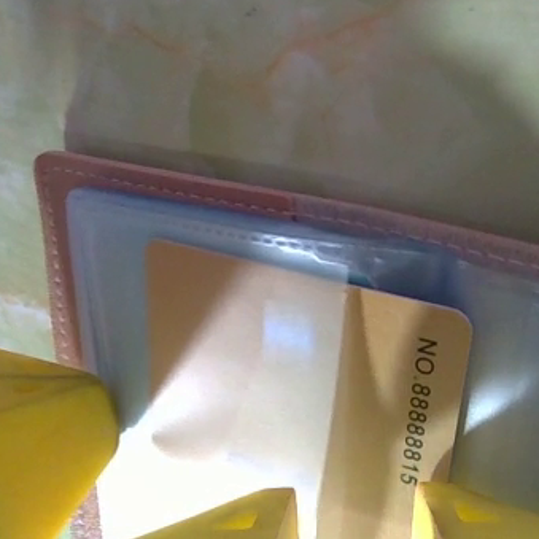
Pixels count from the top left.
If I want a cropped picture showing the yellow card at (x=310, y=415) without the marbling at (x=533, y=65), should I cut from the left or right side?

right

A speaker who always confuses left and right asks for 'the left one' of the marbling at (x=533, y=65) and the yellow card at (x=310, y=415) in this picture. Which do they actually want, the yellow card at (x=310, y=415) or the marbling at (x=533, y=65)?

the marbling

